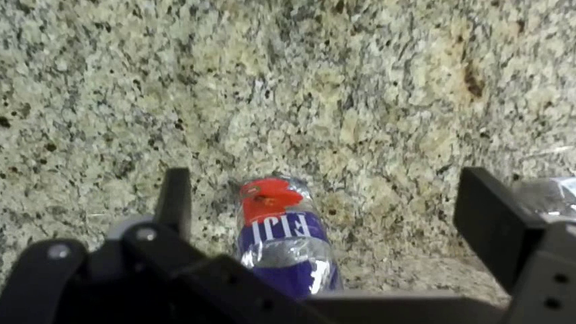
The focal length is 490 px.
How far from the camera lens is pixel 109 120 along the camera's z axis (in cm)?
38.2

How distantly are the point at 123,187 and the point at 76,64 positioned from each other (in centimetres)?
11.0

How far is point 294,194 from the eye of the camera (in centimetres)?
38.3

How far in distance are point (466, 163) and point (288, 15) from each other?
0.666 feet

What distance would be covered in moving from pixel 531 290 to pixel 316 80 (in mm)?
312

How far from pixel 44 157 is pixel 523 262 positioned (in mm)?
362

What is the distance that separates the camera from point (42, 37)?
0.349 m

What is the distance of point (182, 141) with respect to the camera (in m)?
0.398

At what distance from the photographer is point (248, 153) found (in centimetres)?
41.1

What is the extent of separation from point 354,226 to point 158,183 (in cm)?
17.9

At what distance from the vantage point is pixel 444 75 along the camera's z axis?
410 mm

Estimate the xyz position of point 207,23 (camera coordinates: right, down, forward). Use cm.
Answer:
(-6.1, -10.5, 36.4)

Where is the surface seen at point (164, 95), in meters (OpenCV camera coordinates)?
(-0.098, -0.053, 0.380)

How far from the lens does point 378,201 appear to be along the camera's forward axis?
449 mm

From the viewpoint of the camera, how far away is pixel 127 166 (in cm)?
40.0

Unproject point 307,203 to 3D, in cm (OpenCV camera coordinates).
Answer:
(1.4, 3.1, 37.8)

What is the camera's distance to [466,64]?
0.408 metres

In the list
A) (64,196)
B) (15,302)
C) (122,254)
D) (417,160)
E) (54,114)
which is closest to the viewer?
(15,302)

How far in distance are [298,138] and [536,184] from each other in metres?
0.208

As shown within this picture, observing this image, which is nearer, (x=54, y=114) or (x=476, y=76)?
(x=54, y=114)

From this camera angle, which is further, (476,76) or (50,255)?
(476,76)

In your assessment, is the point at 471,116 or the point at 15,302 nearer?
the point at 15,302

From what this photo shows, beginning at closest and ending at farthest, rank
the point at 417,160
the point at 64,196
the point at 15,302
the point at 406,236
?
the point at 15,302 → the point at 64,196 → the point at 417,160 → the point at 406,236
